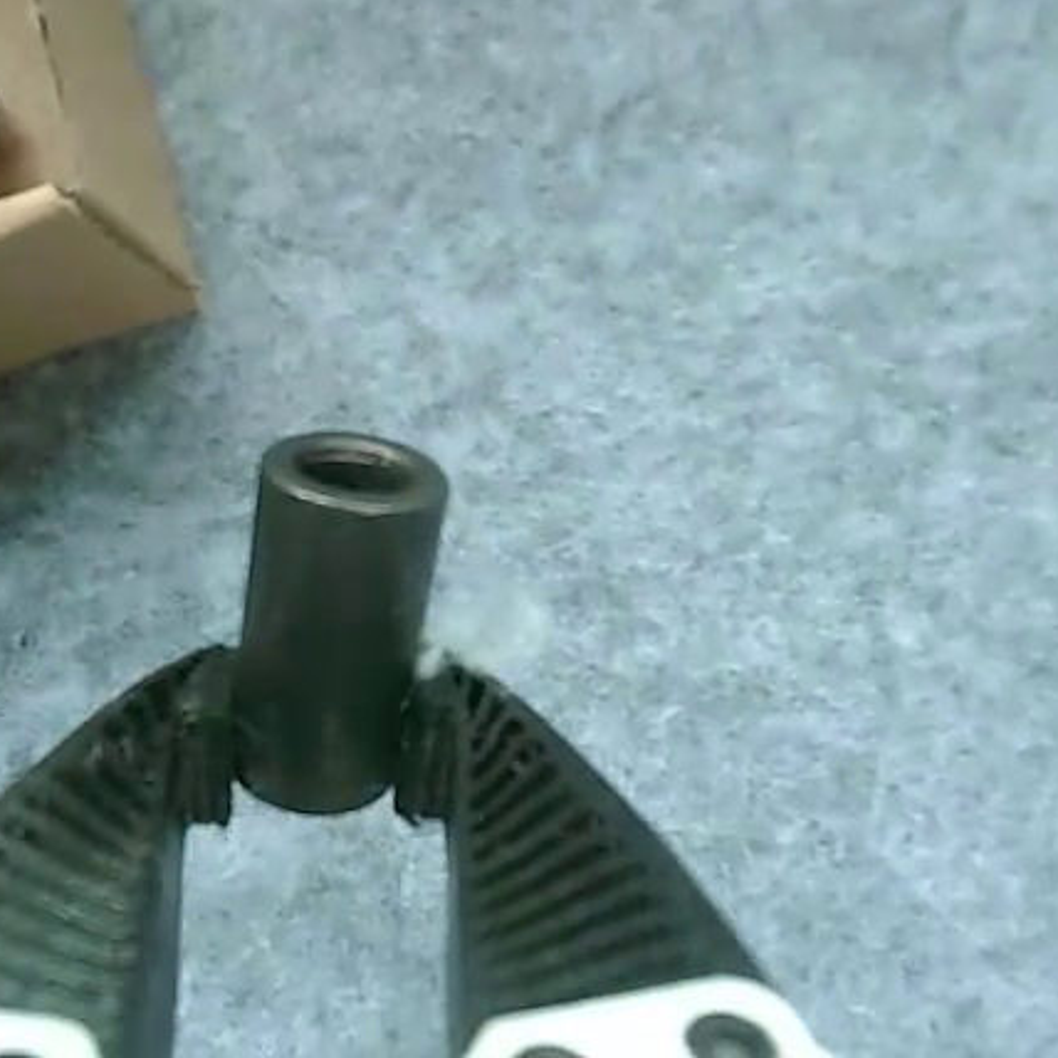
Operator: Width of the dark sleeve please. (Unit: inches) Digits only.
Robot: 0.7
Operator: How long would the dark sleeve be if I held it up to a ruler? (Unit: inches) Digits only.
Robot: 1.5
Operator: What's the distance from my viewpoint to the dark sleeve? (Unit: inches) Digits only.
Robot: 4.1
